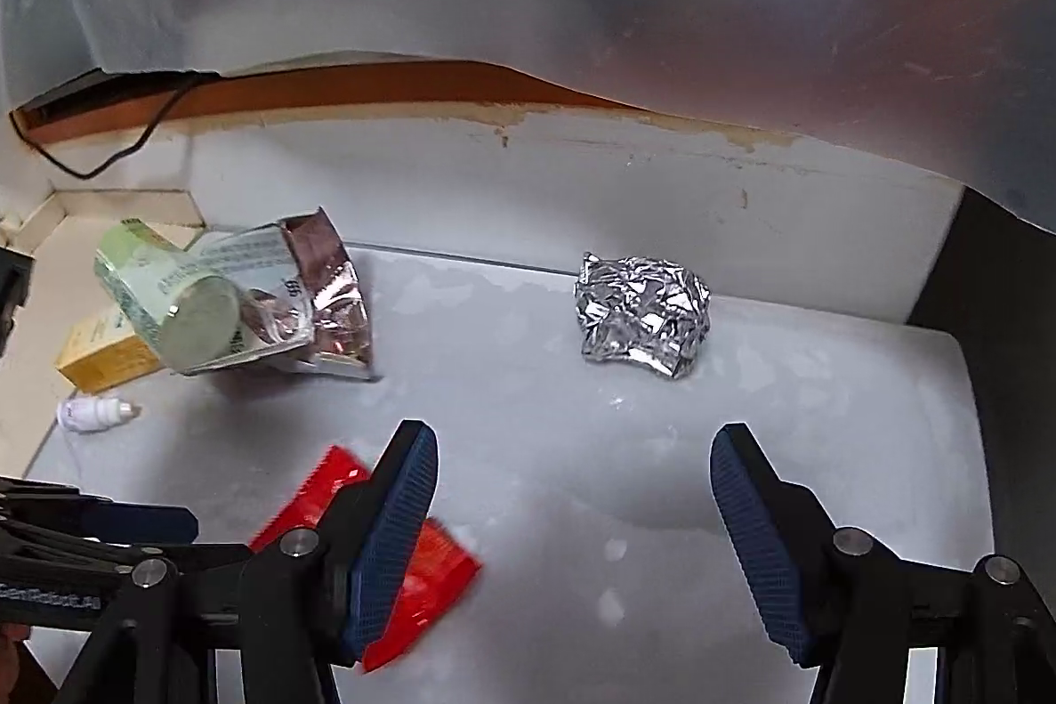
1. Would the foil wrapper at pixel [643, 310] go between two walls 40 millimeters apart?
No
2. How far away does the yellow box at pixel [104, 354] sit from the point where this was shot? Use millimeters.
281 millimeters
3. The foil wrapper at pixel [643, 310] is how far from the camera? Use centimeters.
27.4 centimeters
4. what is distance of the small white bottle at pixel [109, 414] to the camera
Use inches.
10.9 inches
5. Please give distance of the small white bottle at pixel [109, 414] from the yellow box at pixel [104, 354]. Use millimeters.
42 millimeters
